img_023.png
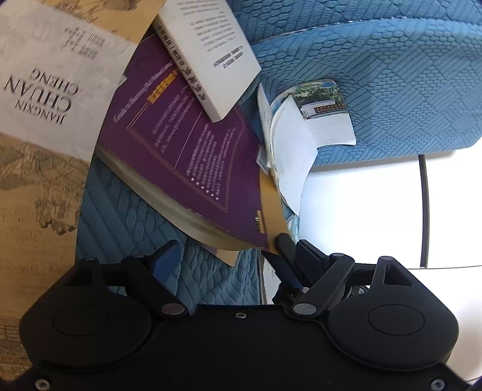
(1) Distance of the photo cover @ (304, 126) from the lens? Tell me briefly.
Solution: That's 42.3 cm.
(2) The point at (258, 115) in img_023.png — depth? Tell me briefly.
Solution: Roughly 28.3 cm from the viewpoint.
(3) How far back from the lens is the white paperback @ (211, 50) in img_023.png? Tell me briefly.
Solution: 16.1 cm from the camera.
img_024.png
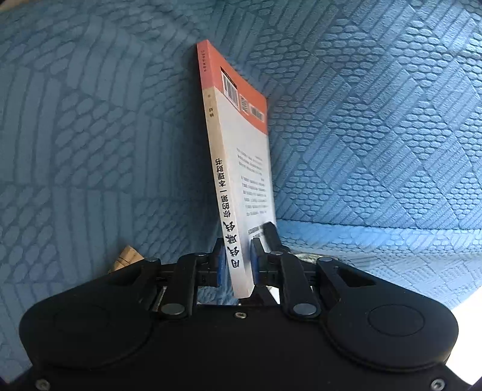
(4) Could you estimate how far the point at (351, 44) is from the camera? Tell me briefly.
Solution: Estimated at 17.1 cm.
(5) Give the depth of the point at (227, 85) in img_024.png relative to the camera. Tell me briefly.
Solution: It's about 17.4 cm away.
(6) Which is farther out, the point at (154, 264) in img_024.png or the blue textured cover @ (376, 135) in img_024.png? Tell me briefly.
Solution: the blue textured cover @ (376, 135) in img_024.png
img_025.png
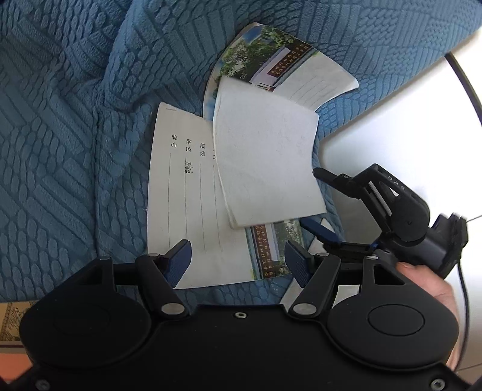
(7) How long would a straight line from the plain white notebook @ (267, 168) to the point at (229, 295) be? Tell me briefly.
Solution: Looks like 15.9 cm.
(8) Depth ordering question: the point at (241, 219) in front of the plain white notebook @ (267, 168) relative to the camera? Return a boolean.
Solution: True
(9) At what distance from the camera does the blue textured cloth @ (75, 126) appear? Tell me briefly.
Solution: The camera is 14.6 cm from the blue textured cloth @ (75, 126).
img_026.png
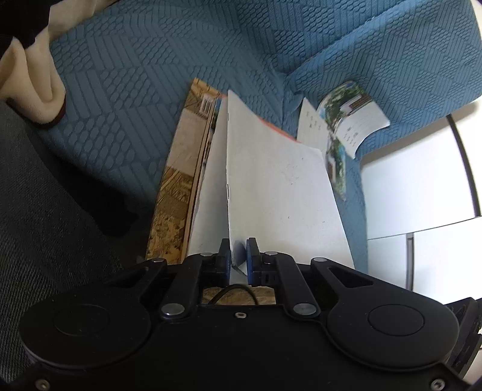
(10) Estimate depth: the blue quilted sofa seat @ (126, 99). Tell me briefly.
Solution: I'd say 21.7 cm.
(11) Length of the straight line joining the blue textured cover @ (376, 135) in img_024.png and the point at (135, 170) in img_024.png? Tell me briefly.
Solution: Around 25.0 cm.
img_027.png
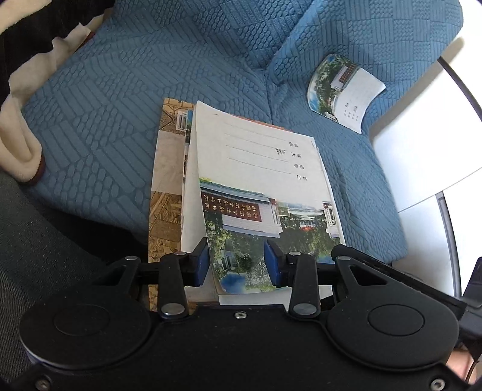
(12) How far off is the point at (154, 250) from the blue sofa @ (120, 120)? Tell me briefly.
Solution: Estimated: 16.2 cm.
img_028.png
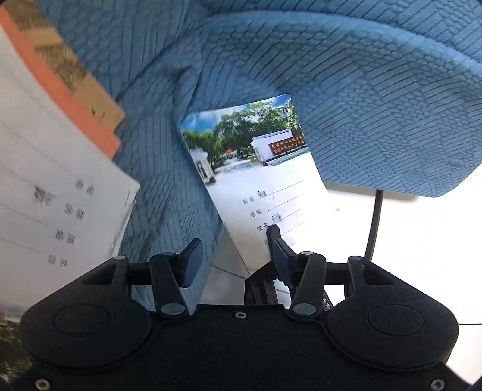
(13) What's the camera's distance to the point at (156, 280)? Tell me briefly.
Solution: Its depth is about 7.6 cm.
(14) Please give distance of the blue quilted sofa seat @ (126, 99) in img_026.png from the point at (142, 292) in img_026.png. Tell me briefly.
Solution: My estimate is 22.4 cm.
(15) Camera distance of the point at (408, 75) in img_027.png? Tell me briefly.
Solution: Around 40.1 cm.
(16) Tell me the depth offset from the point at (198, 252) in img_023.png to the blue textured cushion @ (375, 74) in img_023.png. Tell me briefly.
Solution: Roughly 10.1 cm farther from the camera.
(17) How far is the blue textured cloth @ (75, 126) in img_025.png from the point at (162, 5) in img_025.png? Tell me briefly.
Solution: About 11.6 cm apart.
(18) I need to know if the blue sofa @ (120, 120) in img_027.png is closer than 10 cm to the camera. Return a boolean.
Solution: False
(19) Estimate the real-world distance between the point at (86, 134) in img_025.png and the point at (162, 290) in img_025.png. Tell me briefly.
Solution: I'd say 15.4 cm.
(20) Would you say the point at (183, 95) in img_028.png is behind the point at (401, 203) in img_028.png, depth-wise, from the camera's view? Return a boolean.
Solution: False
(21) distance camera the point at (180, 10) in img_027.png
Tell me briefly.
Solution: Its depth is about 32.4 cm.
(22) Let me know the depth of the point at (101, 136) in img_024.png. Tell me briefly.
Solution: Estimated at 12.8 cm.
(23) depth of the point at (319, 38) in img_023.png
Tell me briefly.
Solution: The depth is 23.6 cm.
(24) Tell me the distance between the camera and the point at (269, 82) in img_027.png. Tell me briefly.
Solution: Approximately 43.0 cm.
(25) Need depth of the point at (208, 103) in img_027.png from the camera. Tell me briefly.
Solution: I'd say 31.9 cm.
